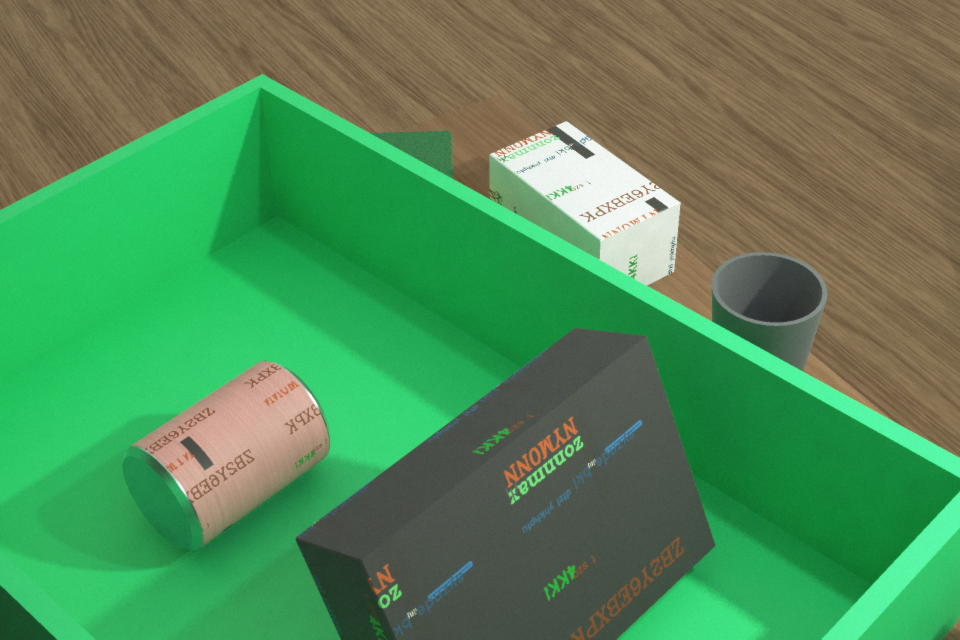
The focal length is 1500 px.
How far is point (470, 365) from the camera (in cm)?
103.6
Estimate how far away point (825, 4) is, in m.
3.143
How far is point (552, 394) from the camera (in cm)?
80.2
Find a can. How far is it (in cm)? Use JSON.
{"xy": [226, 454], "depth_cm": 88.5}
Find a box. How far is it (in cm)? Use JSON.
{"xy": [523, 511], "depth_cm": 77.7}
